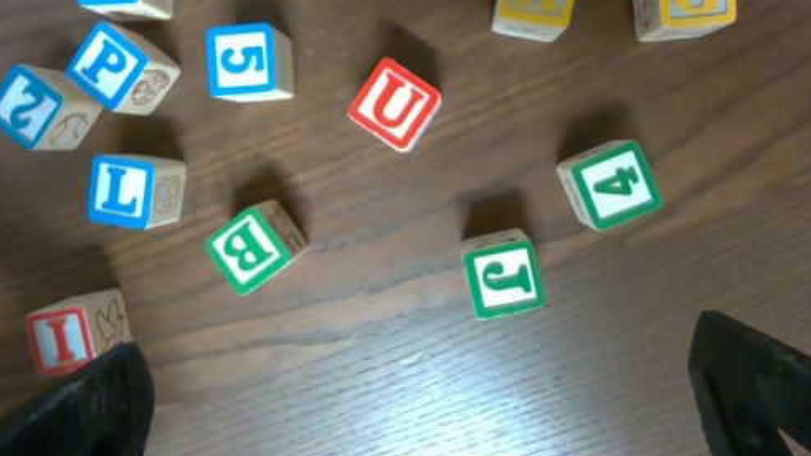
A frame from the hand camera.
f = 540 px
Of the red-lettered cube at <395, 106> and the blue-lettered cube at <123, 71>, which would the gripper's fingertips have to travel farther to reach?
The blue-lettered cube.

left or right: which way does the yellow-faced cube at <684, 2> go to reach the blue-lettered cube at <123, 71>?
Left.

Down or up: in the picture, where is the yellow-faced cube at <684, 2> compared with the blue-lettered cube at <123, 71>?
Up.

